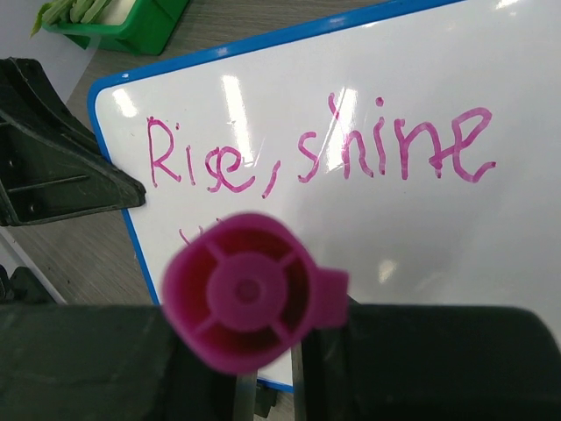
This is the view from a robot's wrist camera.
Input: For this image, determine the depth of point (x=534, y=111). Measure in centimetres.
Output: 11.5 centimeters
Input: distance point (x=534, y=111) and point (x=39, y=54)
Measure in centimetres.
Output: 68.5 centimeters
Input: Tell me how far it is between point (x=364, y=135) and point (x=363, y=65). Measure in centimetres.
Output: 2.7 centimeters
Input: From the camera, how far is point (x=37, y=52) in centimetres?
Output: 54.9 centimeters
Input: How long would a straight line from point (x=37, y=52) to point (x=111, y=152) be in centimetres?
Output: 49.3 centimeters
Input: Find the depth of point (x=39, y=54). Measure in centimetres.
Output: 55.3 centimeters
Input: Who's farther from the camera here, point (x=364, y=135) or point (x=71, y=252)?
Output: point (x=71, y=252)
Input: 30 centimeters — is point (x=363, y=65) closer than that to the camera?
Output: yes
